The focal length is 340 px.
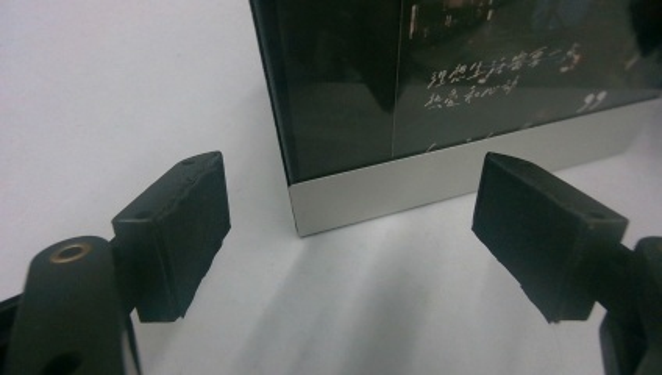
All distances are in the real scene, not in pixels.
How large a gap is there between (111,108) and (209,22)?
0.085 m

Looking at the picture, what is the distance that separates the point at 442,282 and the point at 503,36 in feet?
0.283

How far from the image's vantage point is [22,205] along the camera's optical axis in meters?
0.146

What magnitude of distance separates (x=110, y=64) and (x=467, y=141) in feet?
0.656

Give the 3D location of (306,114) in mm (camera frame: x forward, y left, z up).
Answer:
(93, 7, 20)

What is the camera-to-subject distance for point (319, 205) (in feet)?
0.391

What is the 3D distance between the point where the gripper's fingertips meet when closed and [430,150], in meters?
0.032

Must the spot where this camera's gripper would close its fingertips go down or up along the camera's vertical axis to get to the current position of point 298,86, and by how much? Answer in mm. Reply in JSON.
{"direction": "up", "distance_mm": 21}

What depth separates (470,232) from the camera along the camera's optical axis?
0.459 feet

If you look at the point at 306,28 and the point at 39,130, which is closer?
the point at 306,28

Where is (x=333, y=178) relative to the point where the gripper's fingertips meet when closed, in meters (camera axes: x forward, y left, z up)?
(0.006, 0.004, -0.002)

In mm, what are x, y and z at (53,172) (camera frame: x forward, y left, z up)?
(155, 128, 7)

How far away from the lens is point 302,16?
0.252 ft

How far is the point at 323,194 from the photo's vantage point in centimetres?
11.8

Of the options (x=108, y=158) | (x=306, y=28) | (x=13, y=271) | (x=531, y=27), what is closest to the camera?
(x=306, y=28)

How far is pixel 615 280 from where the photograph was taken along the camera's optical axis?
0.214 feet

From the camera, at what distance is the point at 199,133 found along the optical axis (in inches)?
6.60

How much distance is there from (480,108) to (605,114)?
6.7 centimetres

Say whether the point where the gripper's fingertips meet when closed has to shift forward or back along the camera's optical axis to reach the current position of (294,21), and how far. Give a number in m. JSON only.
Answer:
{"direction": "back", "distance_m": 0.031}

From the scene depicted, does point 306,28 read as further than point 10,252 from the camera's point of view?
No

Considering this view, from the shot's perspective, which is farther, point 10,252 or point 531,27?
point 10,252

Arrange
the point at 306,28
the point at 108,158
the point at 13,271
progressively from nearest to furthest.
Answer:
the point at 306,28 → the point at 13,271 → the point at 108,158

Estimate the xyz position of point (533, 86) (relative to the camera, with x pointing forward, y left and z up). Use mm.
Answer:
(119, -71, 36)

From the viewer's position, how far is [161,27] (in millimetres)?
215

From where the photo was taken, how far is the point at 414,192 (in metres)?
0.138

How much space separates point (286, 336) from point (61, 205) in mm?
114
